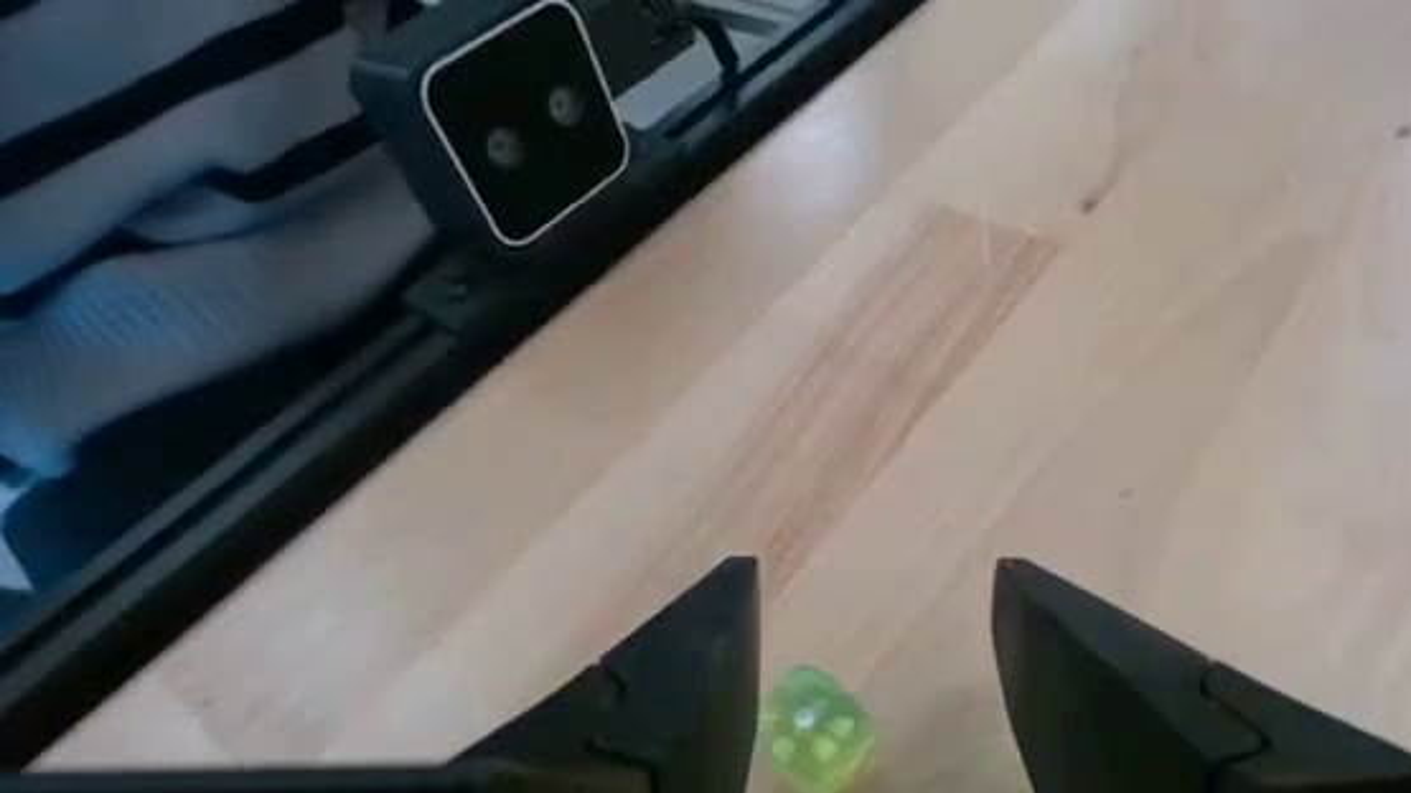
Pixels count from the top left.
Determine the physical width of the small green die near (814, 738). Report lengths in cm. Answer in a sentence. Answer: The estimated width of the small green die near (814, 738) is 1.8 centimetres.
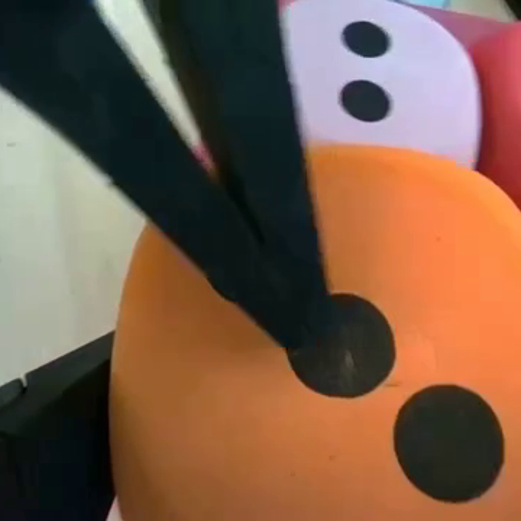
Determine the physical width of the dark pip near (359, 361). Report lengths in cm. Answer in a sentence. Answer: The estimated width of the dark pip near (359, 361) is 1.5 centimetres.
